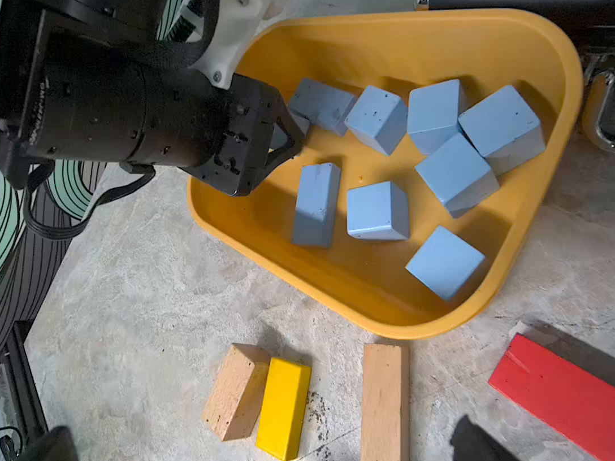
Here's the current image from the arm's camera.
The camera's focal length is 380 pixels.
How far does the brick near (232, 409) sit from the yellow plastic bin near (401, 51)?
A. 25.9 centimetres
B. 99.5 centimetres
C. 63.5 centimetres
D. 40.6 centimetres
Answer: A. 25.9 centimetres
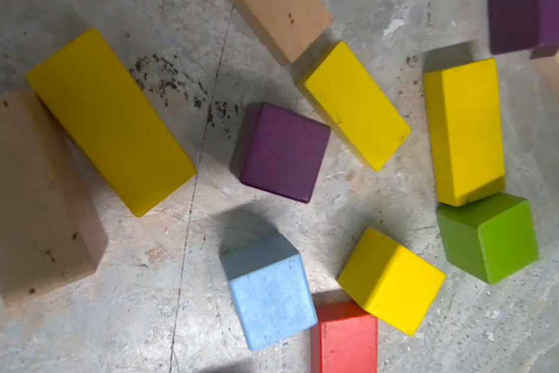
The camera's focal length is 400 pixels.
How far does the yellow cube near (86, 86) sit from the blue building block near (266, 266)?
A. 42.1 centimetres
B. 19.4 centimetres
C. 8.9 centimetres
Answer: C. 8.9 centimetres
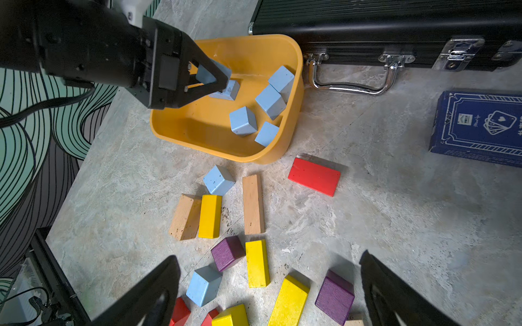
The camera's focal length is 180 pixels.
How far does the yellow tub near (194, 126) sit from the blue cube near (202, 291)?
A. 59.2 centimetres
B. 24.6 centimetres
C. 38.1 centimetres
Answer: B. 24.6 centimetres
